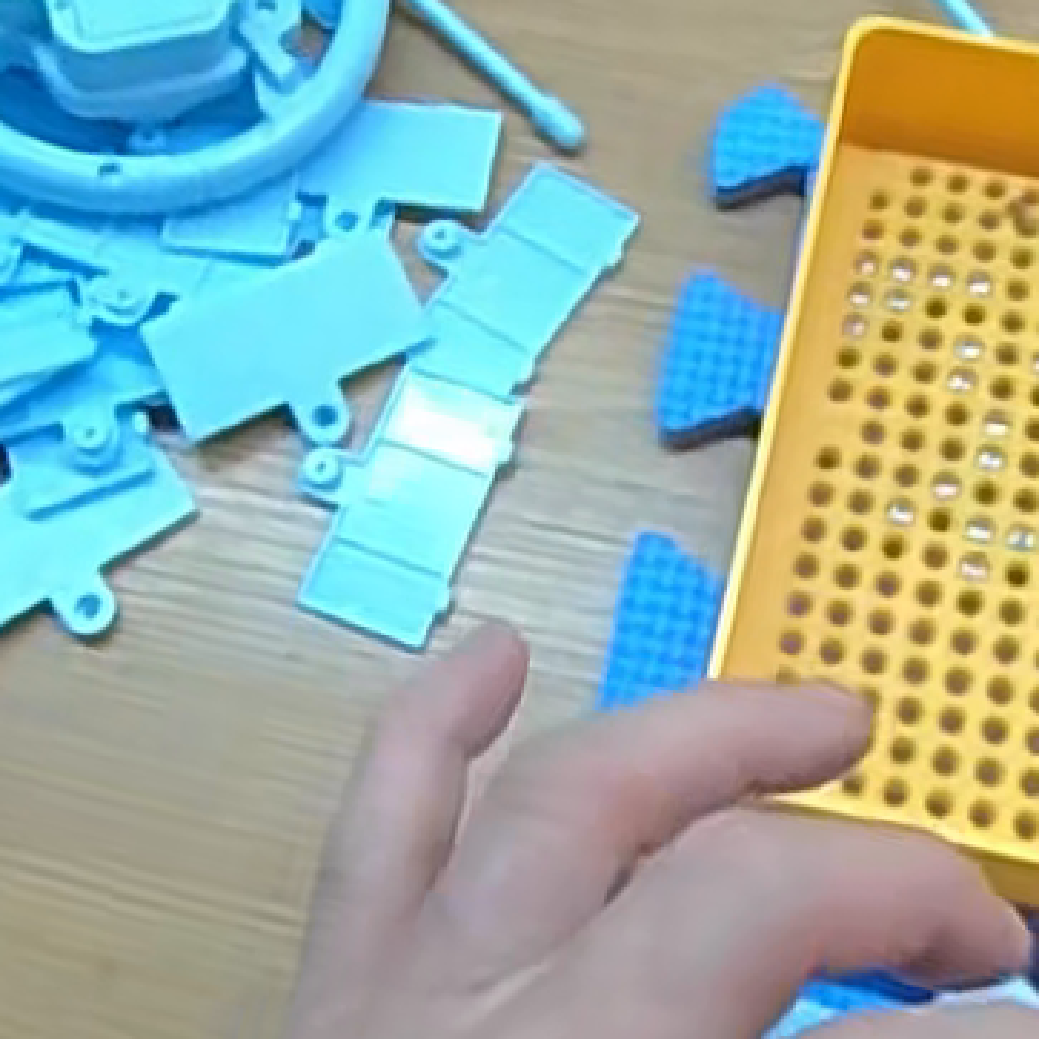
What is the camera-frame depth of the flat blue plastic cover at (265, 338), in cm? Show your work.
Opposite edges: (160, 387), (412, 287)
Real size across the line of sight ≈ 5.3 cm
Size in pixels = √((412 − 160)² + (387 − 287)²) = 271 px
Focal length ≈ 1840 px
Depth = focal length × real size ÷ size in pixels = 1840 × 5.3 ÷ 271 = 36.0 cm
